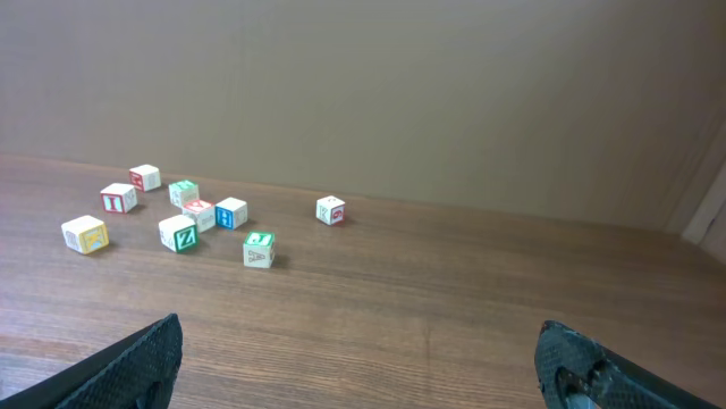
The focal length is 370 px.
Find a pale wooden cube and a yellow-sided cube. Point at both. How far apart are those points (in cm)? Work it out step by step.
Pale wooden cube: pixel (177, 227), depth ~ 43.0 cm
Yellow-sided cube: pixel (84, 231), depth ~ 40.4 cm
Gap across the image ~ 9.1 cm
Depth gap = 43.0 - 40.4 = 2.6 cm
Total distance = sqrt(gap across the image**2 + depth gap**2) = sqrt(9.1**2 + 2.6**2) = 9.5 cm
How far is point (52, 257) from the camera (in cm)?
40.2
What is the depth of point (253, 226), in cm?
50.8
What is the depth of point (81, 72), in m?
0.584
